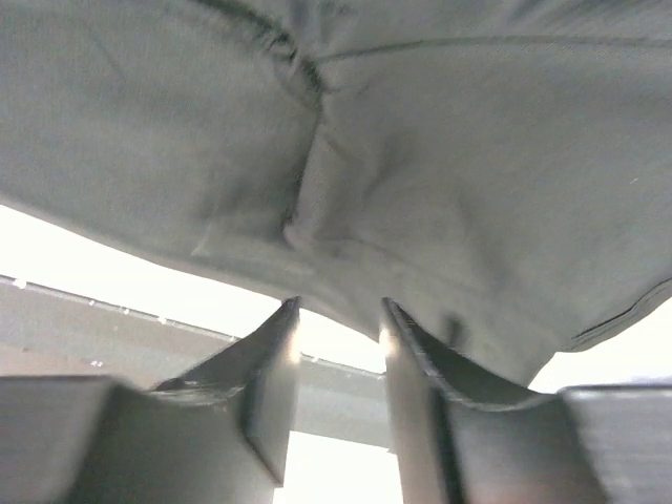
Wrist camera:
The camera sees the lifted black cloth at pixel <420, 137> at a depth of 5 in.
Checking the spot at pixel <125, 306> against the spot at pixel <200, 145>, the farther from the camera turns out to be the spot at pixel <125, 306>.
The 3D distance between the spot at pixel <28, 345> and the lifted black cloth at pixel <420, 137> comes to 10 in.
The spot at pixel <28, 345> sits 9 in from the camera.
